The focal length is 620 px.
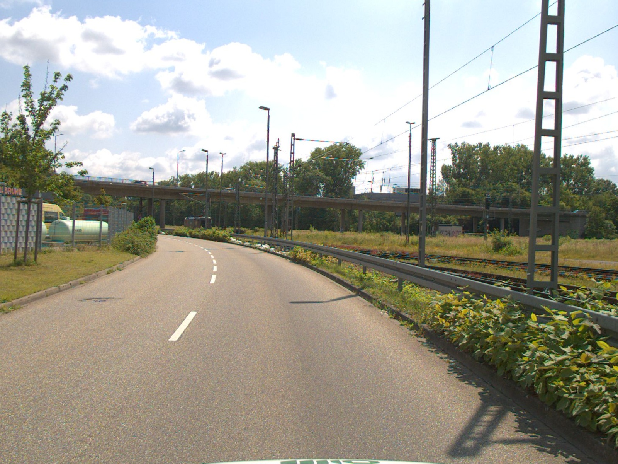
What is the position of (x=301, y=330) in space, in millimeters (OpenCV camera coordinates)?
(-117, 1420, 9441)

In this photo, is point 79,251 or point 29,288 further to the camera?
point 79,251

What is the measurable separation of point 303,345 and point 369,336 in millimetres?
1185

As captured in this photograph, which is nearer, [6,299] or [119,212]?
[6,299]

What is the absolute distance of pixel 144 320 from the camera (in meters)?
10.3

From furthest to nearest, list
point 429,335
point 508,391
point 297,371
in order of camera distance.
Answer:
point 429,335 → point 297,371 → point 508,391

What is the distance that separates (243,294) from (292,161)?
26474 mm

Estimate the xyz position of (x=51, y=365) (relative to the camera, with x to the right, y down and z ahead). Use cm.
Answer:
(-290, 143, 697)

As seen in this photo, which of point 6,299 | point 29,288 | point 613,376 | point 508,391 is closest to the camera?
point 613,376

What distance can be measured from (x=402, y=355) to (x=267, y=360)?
65.8 inches

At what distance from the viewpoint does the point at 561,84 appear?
867 cm

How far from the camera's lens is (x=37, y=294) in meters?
13.2

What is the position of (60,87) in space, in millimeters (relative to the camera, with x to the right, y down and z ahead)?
(-7995, -4431, 19919)

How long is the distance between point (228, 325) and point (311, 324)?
1.31 meters

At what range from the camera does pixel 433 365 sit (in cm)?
722

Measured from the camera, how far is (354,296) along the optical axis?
14.0m

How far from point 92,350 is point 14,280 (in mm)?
7904

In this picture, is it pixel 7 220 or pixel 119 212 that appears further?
pixel 119 212

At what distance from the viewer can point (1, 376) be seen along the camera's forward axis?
6.39 meters

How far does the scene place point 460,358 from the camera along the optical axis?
295 inches

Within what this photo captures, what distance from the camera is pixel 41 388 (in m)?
6.01

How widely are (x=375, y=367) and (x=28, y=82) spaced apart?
16.9 meters

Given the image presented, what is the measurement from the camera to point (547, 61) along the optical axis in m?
8.58
